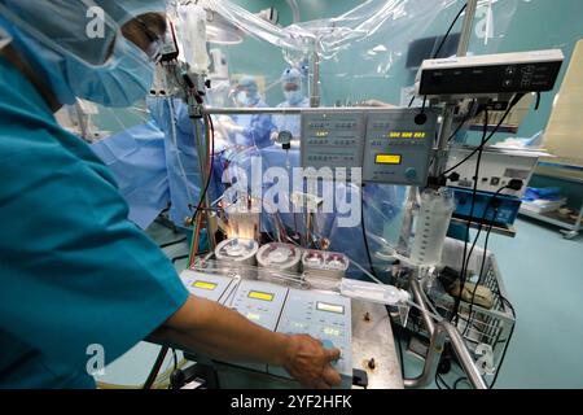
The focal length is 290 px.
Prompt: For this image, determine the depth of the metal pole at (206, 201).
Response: 103.2 cm

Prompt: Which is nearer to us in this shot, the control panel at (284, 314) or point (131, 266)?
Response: Point (131, 266)

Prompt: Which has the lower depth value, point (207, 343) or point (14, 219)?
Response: Point (14, 219)

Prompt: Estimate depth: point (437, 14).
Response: 88.2 cm

